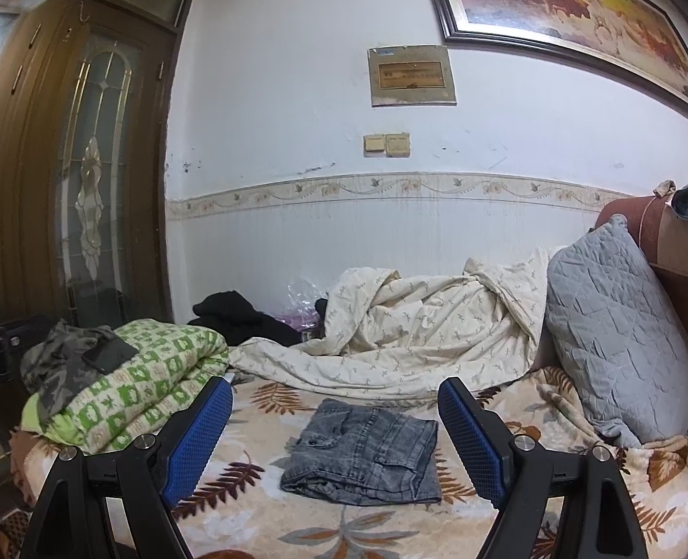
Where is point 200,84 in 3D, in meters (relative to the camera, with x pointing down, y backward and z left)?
(-1.039, -1.183, 0.728)

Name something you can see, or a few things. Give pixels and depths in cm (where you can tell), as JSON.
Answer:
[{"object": "dark phone", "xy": [108, 354], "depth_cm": 43.2}, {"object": "grey pillow", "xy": [618, 335]}, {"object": "folded green-and-white quilt", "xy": [140, 388], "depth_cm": 42.1}, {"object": "leaf-patterned blanket", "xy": [335, 539], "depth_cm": 26.5}, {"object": "rumpled cream duvet", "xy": [422, 335], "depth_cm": 74.7}, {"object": "camouflage garment", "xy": [62, 364]}]

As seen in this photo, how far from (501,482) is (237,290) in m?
1.32

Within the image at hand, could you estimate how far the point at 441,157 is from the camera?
967mm

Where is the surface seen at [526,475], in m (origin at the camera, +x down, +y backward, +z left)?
(0.051, -0.056, -0.050)

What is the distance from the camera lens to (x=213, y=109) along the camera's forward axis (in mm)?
1189

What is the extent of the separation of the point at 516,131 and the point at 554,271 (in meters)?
0.56

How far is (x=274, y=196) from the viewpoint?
1166mm

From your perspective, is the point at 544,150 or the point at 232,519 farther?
the point at 544,150

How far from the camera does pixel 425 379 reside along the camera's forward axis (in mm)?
639

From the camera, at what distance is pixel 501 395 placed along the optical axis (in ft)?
1.90

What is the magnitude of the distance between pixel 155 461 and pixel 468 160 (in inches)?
44.04

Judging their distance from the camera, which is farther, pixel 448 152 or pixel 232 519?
pixel 448 152

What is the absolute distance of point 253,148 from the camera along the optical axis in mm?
1162

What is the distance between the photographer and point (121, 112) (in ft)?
2.94

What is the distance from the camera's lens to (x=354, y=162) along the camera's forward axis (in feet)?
3.47

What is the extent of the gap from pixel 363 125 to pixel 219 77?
2.703 ft

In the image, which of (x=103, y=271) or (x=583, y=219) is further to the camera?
(x=103, y=271)
